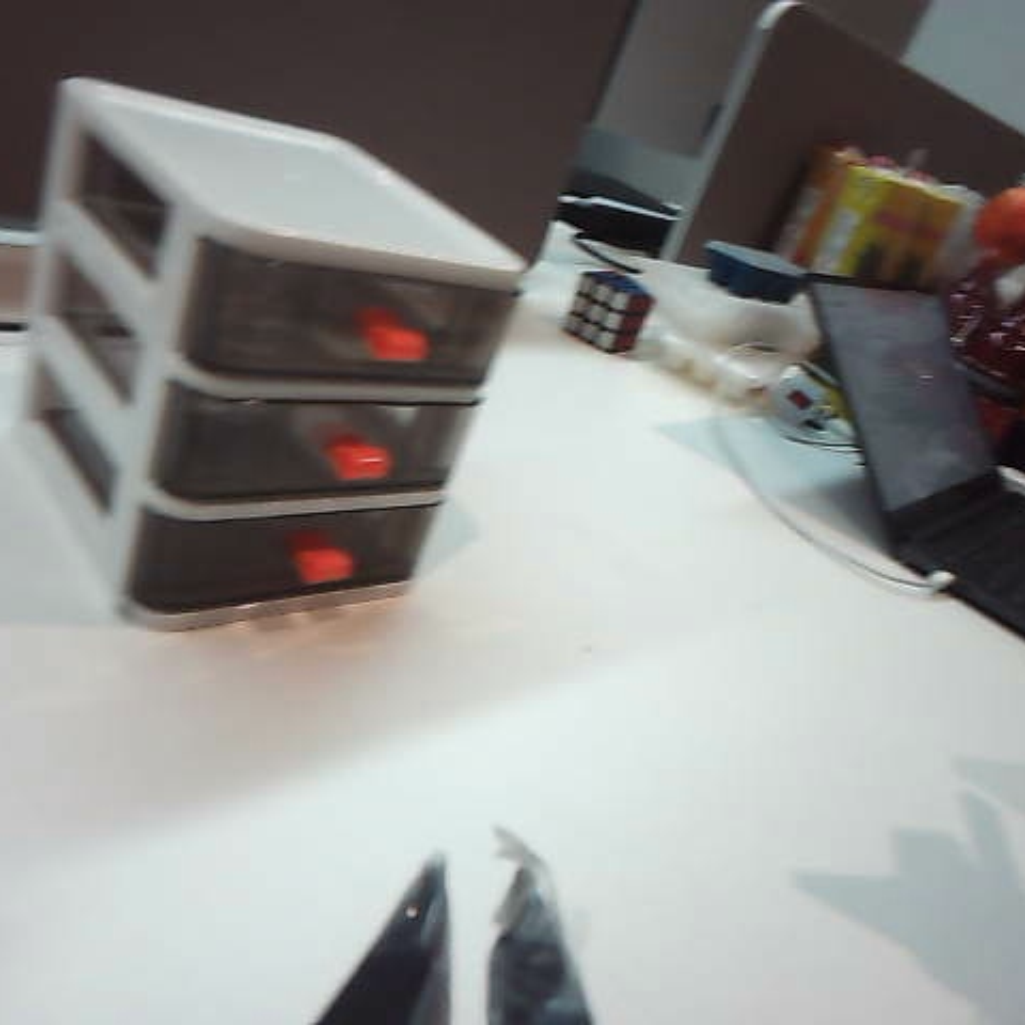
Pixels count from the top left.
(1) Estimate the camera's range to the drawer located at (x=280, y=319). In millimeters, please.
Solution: Maybe 335 mm.
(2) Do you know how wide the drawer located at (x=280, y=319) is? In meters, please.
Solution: My estimate is 0.039 m.
